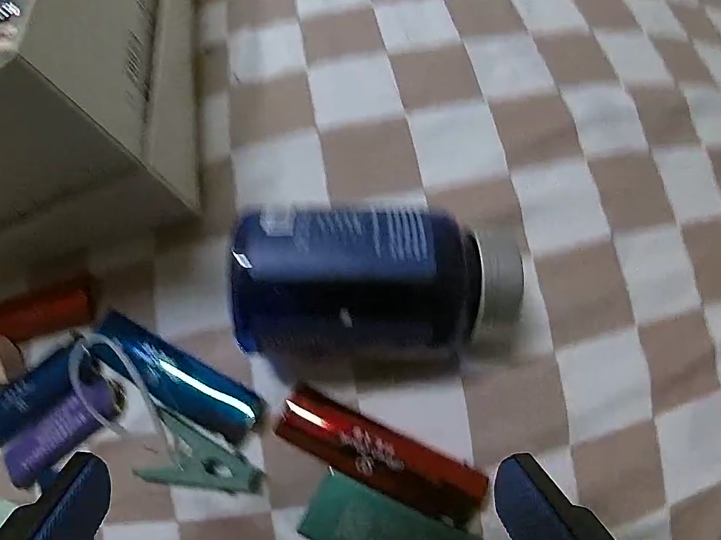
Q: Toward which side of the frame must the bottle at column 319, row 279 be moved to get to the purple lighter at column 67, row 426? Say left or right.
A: Left.
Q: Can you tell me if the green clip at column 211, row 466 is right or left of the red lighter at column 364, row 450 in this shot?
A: Left.
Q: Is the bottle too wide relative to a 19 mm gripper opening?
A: Yes.
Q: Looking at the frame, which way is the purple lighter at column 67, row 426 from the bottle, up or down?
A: Down.
